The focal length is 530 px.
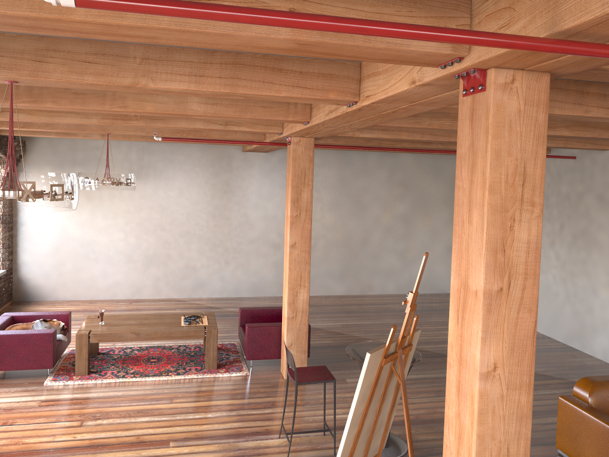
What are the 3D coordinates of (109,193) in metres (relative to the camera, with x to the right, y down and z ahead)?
(-3.90, -0.71, 10.57)

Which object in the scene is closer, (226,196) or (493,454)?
(493,454)

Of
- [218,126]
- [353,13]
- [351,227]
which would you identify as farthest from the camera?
[351,227]

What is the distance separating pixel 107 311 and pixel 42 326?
3.01 meters

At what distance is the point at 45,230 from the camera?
34.0 ft

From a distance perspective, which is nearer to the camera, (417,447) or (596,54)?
(596,54)

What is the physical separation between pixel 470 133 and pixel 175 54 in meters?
1.97

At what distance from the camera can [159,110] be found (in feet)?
15.7

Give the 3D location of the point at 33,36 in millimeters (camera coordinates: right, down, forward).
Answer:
(-1654, -1172, 3184)

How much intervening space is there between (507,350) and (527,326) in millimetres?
146

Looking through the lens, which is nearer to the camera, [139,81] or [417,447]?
[139,81]

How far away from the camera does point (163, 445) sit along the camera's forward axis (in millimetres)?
5119

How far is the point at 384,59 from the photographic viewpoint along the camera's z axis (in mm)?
2389

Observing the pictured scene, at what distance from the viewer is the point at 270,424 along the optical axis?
5.61 metres

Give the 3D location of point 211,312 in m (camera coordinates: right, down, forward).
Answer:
(-1.36, 1.24, 7.86)

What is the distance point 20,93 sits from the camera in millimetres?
4515

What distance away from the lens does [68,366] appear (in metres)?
7.02

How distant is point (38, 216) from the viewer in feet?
33.9

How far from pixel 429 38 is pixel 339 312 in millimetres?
9008

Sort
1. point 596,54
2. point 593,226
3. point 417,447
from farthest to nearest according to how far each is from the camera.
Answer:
point 593,226
point 417,447
point 596,54

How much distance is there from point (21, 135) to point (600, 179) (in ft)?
29.9

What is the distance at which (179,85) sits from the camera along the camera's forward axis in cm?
340

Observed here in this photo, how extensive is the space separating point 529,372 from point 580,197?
22.6ft
